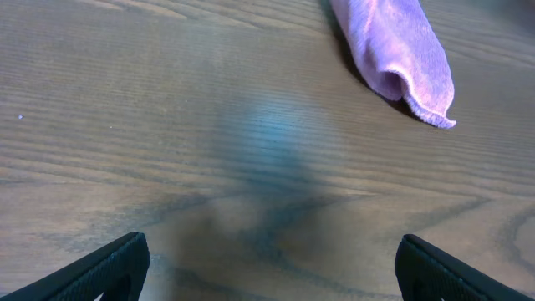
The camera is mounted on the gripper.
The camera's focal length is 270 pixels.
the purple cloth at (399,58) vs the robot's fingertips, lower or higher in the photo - higher
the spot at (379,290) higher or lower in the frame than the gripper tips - lower
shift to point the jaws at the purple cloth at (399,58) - 126 mm right / 37 mm up
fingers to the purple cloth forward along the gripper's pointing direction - 203 mm
